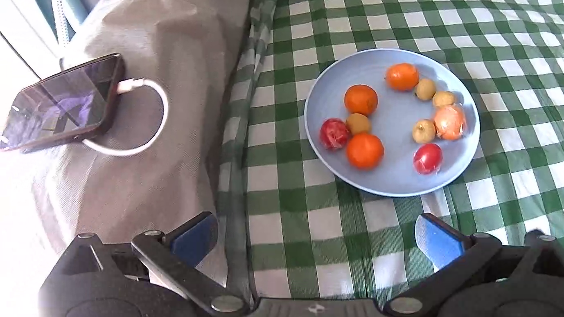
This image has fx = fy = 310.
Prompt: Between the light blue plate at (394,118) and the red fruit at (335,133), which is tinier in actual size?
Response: red fruit

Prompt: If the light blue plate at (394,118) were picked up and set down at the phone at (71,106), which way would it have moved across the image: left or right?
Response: left

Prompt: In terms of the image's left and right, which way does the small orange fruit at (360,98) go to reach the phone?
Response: left

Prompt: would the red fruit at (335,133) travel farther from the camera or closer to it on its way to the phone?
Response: closer

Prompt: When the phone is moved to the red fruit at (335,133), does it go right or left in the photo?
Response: right

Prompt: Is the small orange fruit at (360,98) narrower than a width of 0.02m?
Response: no

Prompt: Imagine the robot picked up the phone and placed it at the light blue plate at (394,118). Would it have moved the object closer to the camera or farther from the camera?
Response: farther

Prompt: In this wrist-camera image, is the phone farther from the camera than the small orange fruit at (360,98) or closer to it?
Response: closer

